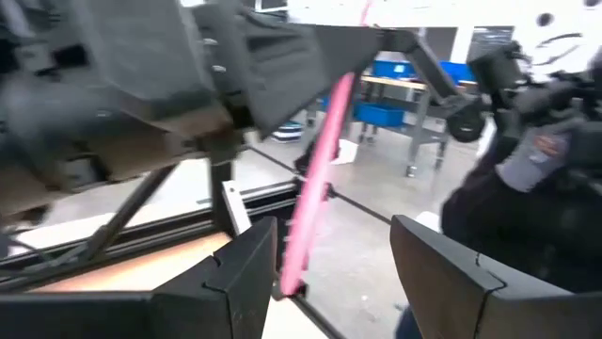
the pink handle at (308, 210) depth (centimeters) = 14
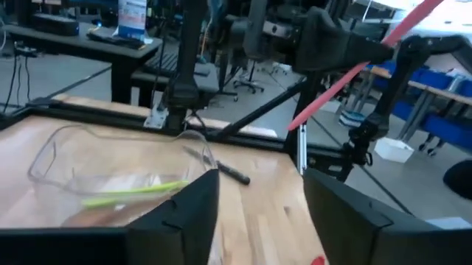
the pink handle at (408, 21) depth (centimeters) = 19
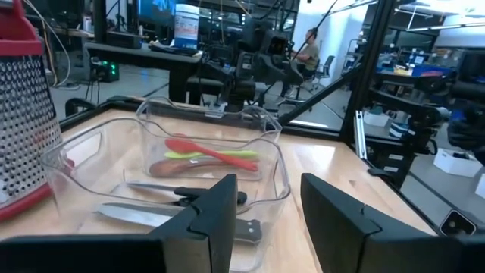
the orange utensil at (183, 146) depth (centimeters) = 48
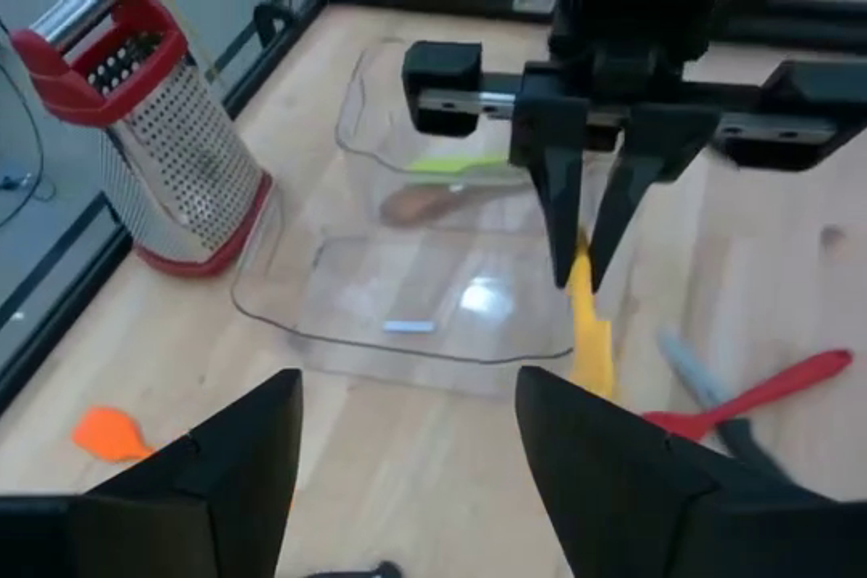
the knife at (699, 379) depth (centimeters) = 40
